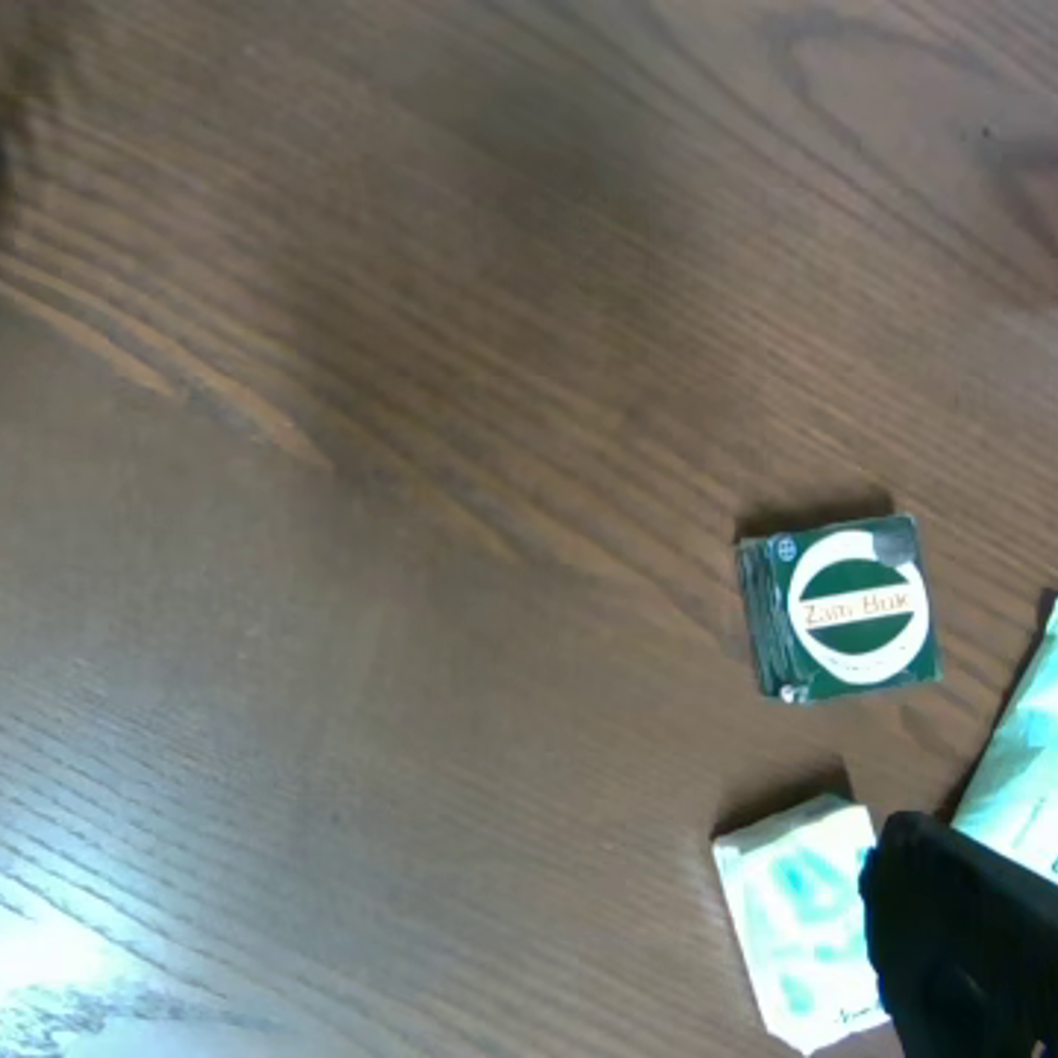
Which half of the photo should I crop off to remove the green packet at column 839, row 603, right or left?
right
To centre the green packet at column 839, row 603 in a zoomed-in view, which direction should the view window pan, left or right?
right
